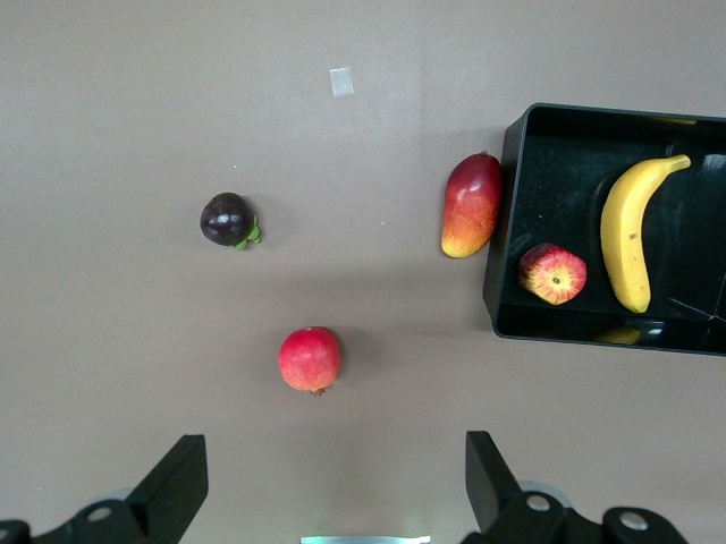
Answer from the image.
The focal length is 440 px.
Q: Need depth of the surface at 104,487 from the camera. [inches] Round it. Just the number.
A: 26
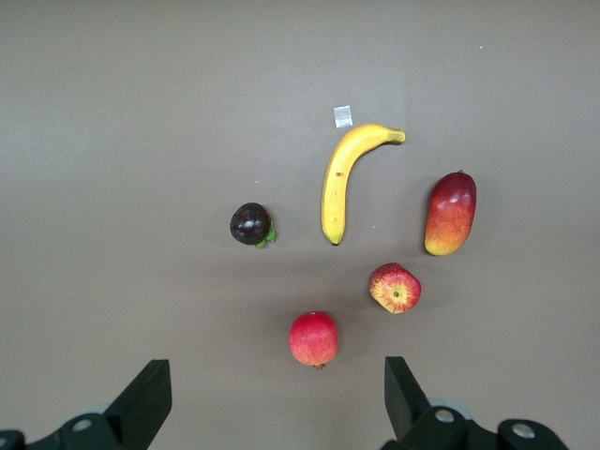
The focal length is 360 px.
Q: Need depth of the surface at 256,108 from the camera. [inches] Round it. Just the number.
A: 21
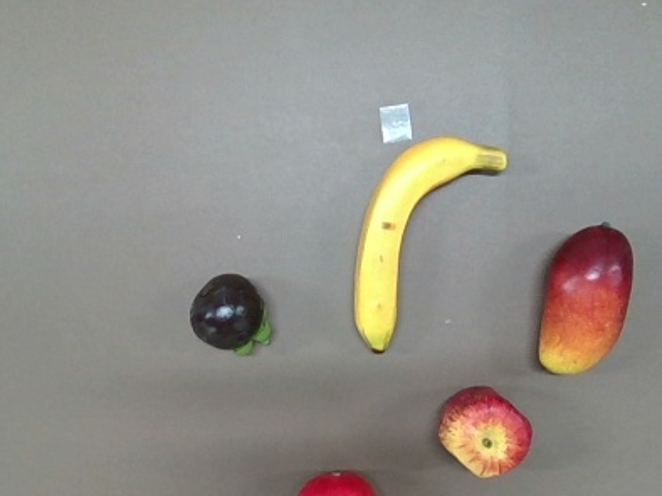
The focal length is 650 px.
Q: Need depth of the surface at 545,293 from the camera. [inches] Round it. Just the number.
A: 22
